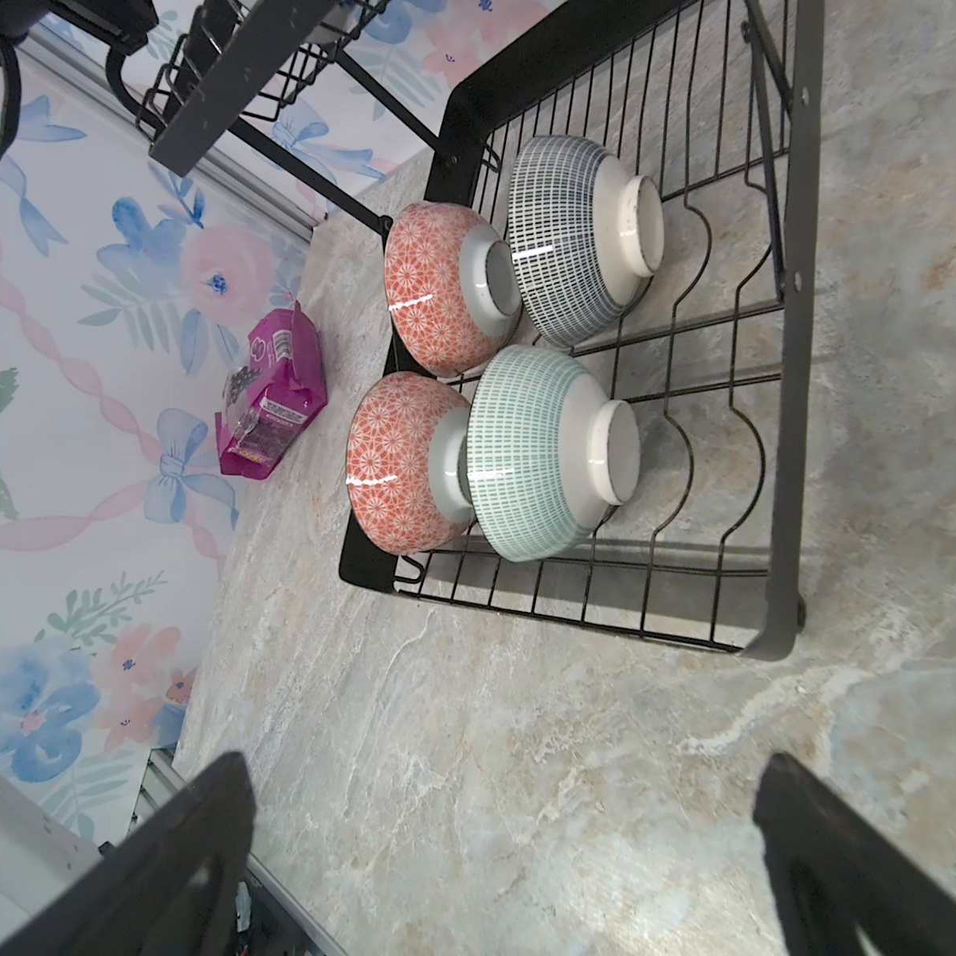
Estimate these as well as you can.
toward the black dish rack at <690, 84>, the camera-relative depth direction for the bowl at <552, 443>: farther
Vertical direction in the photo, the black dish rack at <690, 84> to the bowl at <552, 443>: down.
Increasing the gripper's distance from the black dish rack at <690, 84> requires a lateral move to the left.
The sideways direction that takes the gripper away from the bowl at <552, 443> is left.
